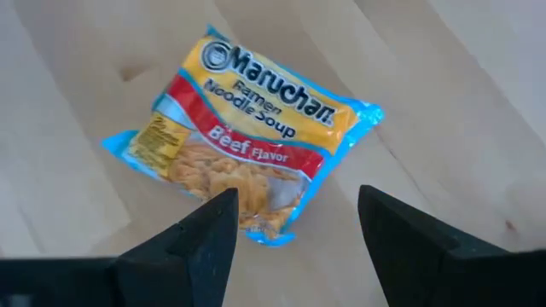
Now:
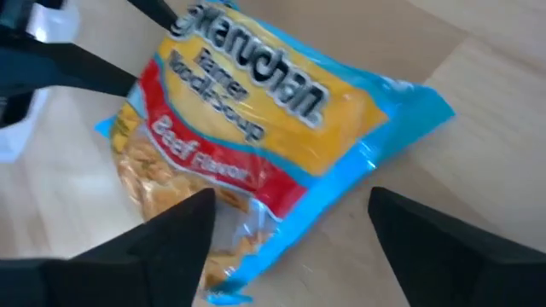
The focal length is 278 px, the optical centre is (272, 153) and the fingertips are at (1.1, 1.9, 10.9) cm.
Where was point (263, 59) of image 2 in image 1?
[288, 90]
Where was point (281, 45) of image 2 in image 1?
[299, 82]
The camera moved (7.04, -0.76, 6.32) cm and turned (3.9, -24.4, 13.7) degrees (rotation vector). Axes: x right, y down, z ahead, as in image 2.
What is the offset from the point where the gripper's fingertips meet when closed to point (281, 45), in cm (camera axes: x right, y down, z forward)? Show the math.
Same point in image 1: (299, 82)
Lens distortion: small
With the camera's turn undone = (299, 82) rotated by (-3.9, 24.4, -13.7) degrees = (410, 74)
Parallax in x = 410 − 281 = 129 px
Pixels from centre = 410 − 272 = 138 px
Depth = (focal length × move right − pixels from centre × move ahead) ÷ parallax = (278 × 7.04 − 138 × 6.32) ÷ 129 = (1957.12 − 872.16) ÷ 129 = 1084.96 ÷ 129 = 8.4 cm
Right of the camera = (x − centre x) × depth ÷ focal length = (281 − 272) × 8.4 ÷ 278 = 0.3 cm
Down from the camera = (y − centre y) × depth ÷ focal length = (45 − 153) × 8.4 ÷ 278 = -3.3 cm
Offset = (right, down, depth) − fingertips = (0.3, -3.3, 8.4) − (1.1, 1.9, 10.9) = (-0.8, -5.2, -2.5) cm
Would closing now pinch that exact spot? no
